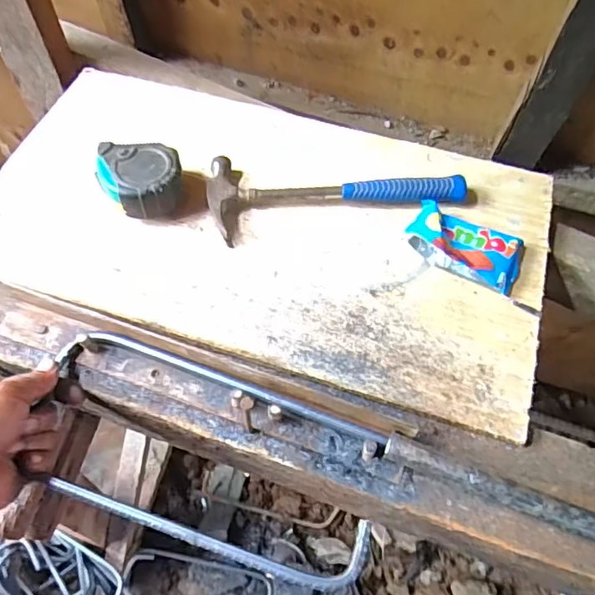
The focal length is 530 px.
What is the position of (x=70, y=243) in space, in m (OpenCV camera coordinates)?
(-0.231, -0.055, 0.536)

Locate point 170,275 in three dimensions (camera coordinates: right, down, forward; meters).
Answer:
(-0.124, -0.022, 0.515)

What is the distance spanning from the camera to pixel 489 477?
15.86 inches

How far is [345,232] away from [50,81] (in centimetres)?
46.3

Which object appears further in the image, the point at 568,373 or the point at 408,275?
the point at 568,373

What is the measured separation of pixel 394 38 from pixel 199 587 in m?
1.09

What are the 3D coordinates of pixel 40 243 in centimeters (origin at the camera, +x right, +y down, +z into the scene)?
(-26.1, -5.5, 53.3)

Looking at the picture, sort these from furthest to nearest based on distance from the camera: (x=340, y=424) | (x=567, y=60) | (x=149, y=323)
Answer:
(x=567, y=60) → (x=149, y=323) → (x=340, y=424)

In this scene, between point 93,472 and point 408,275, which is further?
point 93,472

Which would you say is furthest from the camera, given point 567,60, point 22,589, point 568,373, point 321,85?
point 568,373

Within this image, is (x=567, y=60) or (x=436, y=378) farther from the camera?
(x=567, y=60)

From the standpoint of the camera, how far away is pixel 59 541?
3.545 ft

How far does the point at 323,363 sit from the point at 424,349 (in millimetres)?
93

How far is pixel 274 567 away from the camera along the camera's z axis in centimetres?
38.4

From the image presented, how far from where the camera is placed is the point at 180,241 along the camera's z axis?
0.53 meters

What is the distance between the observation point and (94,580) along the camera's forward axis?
1.02 meters

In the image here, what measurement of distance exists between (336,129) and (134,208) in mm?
264

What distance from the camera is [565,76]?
60.0cm

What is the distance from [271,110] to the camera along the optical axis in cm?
65.0

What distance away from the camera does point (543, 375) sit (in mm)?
1299

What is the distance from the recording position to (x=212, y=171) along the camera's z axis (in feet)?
1.83

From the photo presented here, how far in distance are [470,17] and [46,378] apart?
2.051 ft

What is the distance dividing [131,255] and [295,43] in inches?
15.94
